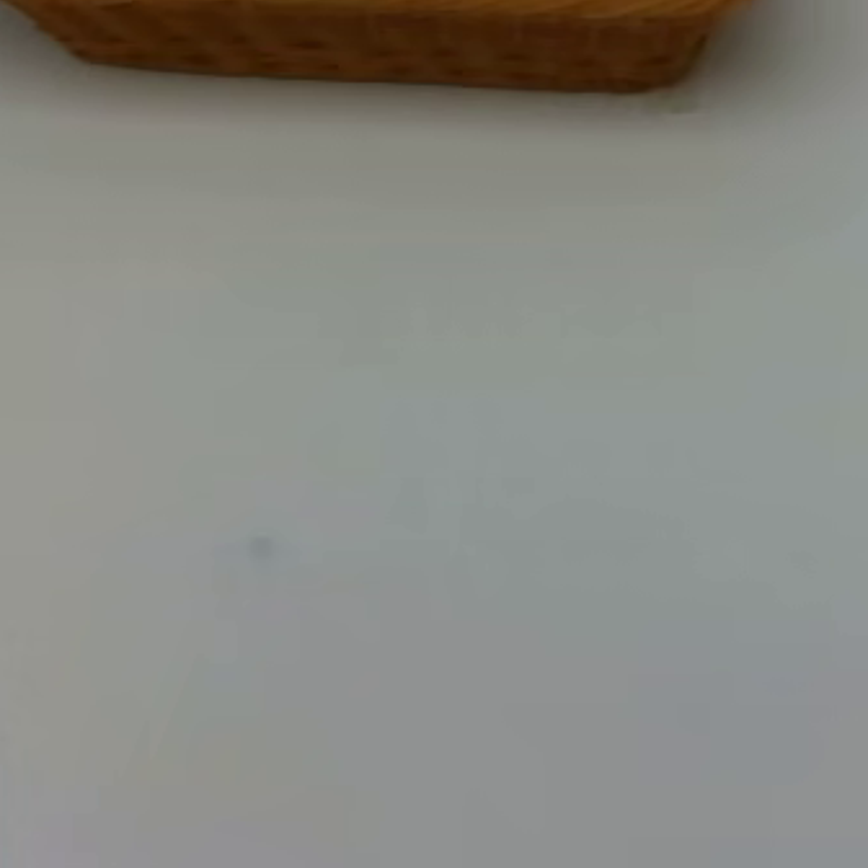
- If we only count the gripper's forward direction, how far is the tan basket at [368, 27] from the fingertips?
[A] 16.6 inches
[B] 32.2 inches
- [A]
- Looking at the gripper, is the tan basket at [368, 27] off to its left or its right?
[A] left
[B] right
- [A]
